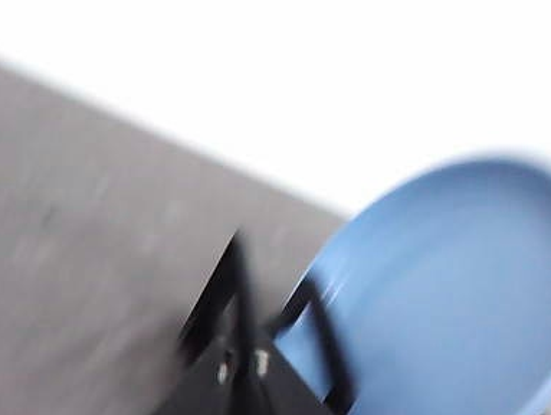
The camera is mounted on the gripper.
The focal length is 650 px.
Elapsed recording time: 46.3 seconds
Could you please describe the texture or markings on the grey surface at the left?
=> The grey surface looks blurry and slightly mottled, with faint lighter and darker patches.
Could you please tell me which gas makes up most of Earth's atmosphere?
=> Nitrogen makes up most of Earth's atmosphere, at about 78 percent.
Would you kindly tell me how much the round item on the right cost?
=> I'm sorry, but the photo can't show what it cost, so I can't tell.
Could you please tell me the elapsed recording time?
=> The elapsed recording time is 46.3 seconds.
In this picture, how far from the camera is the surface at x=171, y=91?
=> about 72.3 centimetres
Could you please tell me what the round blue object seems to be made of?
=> It seems to be made of smooth plastic or a glazed ceramic, though the blur makes it hard to say which.
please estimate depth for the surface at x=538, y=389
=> about 28.2 centimetres
